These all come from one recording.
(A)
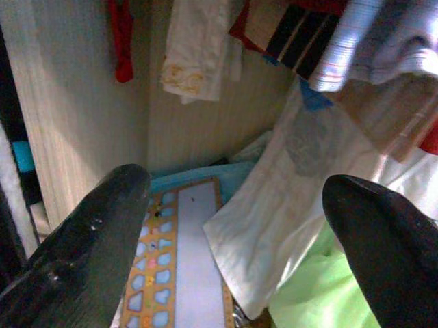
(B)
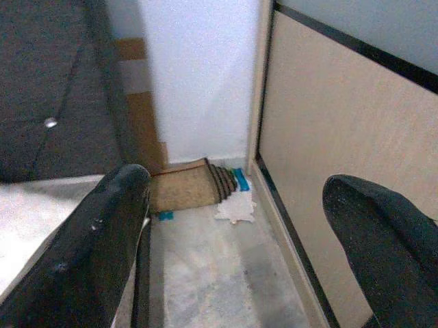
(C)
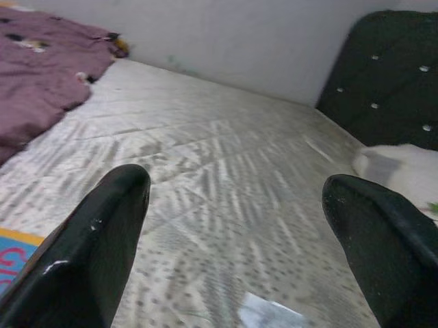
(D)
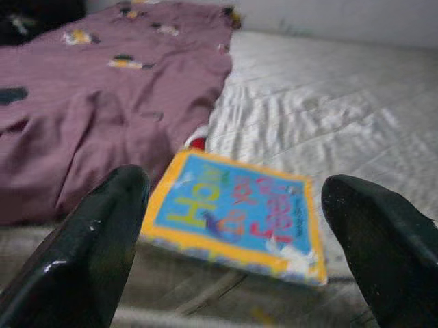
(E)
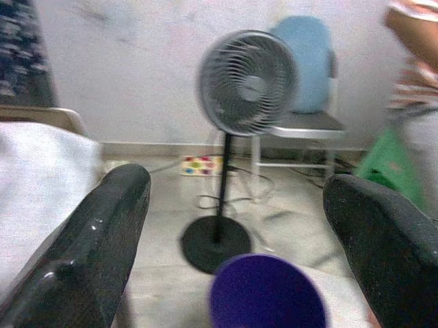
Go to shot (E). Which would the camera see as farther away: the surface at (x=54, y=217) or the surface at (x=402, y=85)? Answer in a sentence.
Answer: It would be the surface at (x=402, y=85).
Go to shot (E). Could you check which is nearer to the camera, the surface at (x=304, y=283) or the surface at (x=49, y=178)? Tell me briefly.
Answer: Looks like the surface at (x=49, y=178).
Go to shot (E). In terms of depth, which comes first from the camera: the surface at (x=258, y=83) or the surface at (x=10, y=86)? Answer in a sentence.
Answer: The surface at (x=258, y=83) is the nearer one.
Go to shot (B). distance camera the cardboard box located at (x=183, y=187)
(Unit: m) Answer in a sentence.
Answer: Its depth is about 1.066 m.
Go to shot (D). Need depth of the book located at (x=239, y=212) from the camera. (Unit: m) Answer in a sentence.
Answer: That's 0.314 m.
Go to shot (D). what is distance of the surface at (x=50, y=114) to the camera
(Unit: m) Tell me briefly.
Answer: 0.311 m from the camera.
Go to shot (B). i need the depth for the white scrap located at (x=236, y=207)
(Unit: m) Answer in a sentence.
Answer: The camera is 1.101 m from the white scrap located at (x=236, y=207).
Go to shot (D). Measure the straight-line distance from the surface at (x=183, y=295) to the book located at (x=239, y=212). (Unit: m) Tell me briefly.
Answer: Just about 0.103 m.
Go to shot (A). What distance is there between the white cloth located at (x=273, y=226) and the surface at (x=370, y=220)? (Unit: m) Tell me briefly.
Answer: 0.430 m or so.
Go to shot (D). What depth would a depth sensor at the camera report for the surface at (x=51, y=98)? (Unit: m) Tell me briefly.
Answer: 0.506 m from the camera.
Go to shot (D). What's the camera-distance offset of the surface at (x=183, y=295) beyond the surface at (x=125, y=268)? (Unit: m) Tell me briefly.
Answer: 0.198 m behind.
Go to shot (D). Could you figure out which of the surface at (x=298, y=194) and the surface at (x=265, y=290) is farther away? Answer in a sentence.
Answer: The surface at (x=298, y=194) lies farther out.
